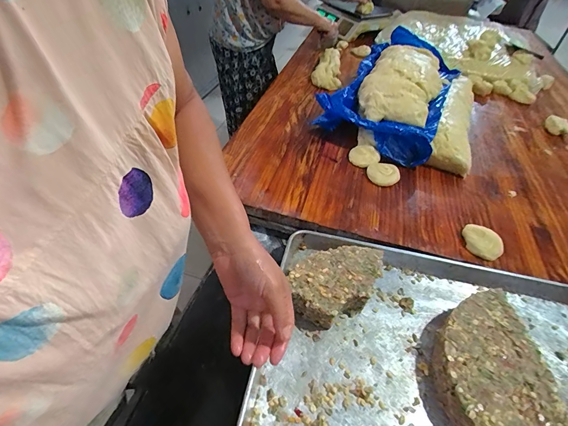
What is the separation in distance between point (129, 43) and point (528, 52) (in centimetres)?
168.7

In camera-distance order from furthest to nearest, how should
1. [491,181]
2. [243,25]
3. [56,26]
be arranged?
[243,25] → [491,181] → [56,26]

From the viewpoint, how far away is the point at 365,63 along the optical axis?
1097 millimetres

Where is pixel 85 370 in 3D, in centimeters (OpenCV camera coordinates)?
(-13.7, 10.9, 22.4)

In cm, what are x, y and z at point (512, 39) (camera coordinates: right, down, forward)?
(111.1, -84.5, 157.3)

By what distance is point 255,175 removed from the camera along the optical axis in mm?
795

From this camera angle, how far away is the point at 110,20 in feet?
0.627

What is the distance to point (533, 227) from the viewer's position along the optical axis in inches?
28.81

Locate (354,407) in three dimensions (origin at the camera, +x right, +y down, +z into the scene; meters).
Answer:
(0.106, 0.292, 0.485)

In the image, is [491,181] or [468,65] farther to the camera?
[468,65]

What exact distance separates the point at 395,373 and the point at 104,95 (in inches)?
21.63

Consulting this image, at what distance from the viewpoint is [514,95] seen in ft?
4.127

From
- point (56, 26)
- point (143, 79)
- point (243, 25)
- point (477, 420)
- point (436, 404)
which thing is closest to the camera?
point (56, 26)

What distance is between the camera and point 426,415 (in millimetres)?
486

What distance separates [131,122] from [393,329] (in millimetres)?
543

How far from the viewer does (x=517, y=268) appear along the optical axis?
0.663m

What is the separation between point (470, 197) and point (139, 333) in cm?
80.2

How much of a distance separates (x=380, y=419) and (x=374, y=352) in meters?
0.099

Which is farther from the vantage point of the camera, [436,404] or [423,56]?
[423,56]

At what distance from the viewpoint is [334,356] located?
53.5 cm

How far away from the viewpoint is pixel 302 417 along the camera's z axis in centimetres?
46.6

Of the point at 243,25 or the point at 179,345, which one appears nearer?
the point at 179,345

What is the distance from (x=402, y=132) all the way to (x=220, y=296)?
24.70 inches
